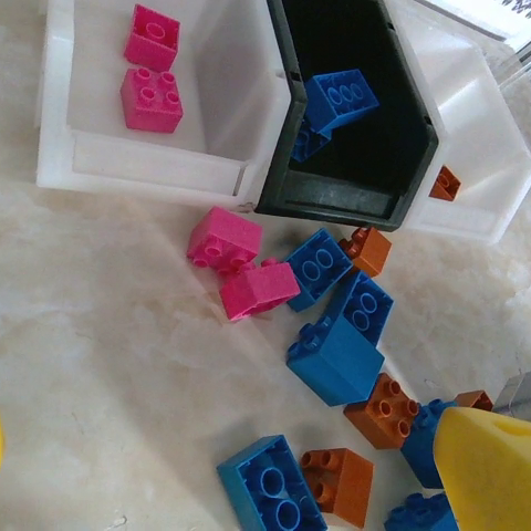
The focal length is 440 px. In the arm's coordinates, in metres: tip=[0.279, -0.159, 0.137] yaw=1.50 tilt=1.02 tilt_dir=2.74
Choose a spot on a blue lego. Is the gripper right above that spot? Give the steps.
Blue lego: at (270, 497)
Where the gripper would land: (84, 461)
Offset right in the picture ≈ 0.084 m
Offset up in the picture ≈ -0.013 m
Picture right, in the arm's axes = (cos(yaw), sin(yaw)) = (cos(1.50), sin(1.50)) = (0.071, 0.997)
Picture up, in the arm's axes = (-sin(yaw), cos(yaw)) = (-0.997, 0.071)
Move = offset right · picture right + offset up · picture up = 0.084 · (0.071, 0.997) + (-0.013) · (-0.997, 0.071) = (0.019, 0.083) m
New position = tip + move = (0.279, -0.159) + (0.019, 0.083) = (0.298, -0.076) m
Length of the move = √(0.019² + 0.083²) = 0.085 m
Lined up (within 0.02 m)? 0.085 ≥ 0.02, so no
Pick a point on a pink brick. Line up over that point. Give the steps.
Pink brick: at (152, 105)
Where the gripper would land: (84, 461)
Offset right in the picture ≈ 0.005 m
Offset up in the picture ≈ 0.197 m
Picture right, in the arm's axes = (cos(yaw), sin(yaw)) = (cos(1.50), sin(1.50)) = (0.071, 0.997)
Picture up, in the arm's axes = (-sin(yaw), cos(yaw)) = (-0.997, 0.071)
Move = offset right · picture right + offset up · picture up = 0.005 · (0.071, 0.997) + 0.197 · (-0.997, 0.071) = (-0.196, 0.019) m
New position = tip + move = (0.279, -0.159) + (-0.196, 0.019) = (0.083, -0.140) m
Length of the move = √((-0.196)² + 0.019²) = 0.197 m
Already lined up (within 0.02 m)? 0.197 ≥ 0.02, so no
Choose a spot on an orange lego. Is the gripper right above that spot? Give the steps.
Orange lego: at (383, 419)
Where the gripper would land: (84, 461)
Offset right in the picture ≈ 0.162 m
Offset up in the picture ≈ 0.028 m
Picture right, in the arm's axes = (cos(yaw), sin(yaw)) = (cos(1.50), sin(1.50)) = (0.071, 0.997)
Picture up, in the arm's axes = (-sin(yaw), cos(yaw)) = (-0.997, 0.071)
Move = offset right · picture right + offset up · picture up = 0.162 · (0.071, 0.997) + 0.028 · (-0.997, 0.071) = (-0.016, 0.164) m
New position = tip + move = (0.279, -0.159) + (-0.016, 0.164) = (0.263, 0.005) m
Length of the move = √((-0.016)² + 0.164²) = 0.165 m
Lined up (within 0.02 m)? 0.165 ≥ 0.02, so no
